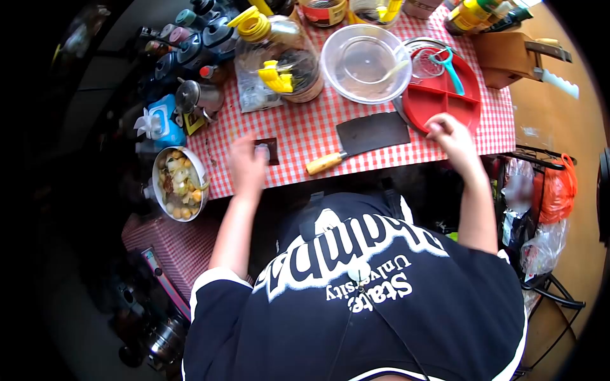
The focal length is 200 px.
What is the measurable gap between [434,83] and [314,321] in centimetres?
54.8

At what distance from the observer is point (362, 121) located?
432 mm

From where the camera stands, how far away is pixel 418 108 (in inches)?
14.48

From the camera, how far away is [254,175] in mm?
381

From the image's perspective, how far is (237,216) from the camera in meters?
0.361

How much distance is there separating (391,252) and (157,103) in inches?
25.45

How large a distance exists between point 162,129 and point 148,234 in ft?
2.295

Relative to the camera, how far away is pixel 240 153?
375 millimetres

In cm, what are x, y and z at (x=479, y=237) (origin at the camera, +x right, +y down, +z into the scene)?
(26.5, 6.6, 22.5)

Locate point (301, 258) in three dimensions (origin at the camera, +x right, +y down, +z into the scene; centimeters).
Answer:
(-1.5, 7.2, 21.9)

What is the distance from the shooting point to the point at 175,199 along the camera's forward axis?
1.469 feet

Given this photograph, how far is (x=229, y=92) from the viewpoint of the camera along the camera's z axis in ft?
1.434

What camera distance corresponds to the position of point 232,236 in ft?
1.137

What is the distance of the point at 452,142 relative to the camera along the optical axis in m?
0.246

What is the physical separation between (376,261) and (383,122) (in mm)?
351

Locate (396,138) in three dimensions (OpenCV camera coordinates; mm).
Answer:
(199, -140, 433)
